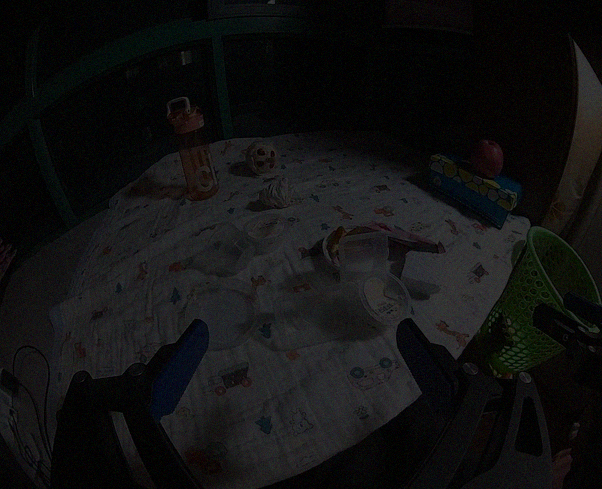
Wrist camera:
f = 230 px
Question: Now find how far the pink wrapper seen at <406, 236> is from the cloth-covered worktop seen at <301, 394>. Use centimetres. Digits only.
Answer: 24.4

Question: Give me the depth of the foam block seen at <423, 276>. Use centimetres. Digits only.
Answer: 26.4

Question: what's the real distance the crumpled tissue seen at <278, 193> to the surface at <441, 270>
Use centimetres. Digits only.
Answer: 29.6

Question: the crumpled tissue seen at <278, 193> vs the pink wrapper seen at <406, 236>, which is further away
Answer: crumpled tissue

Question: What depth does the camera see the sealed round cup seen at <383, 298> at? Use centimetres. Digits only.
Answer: 25.2

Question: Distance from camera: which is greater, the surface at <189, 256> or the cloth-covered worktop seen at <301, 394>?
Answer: surface at <189, 256>

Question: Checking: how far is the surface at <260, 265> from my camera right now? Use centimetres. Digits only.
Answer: 33.0

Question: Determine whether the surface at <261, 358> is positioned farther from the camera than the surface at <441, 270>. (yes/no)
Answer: no

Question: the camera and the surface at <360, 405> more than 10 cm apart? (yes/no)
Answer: yes

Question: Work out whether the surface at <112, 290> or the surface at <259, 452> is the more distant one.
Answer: surface at <112, 290>

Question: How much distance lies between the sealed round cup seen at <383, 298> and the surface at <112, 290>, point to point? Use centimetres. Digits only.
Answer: 41.8

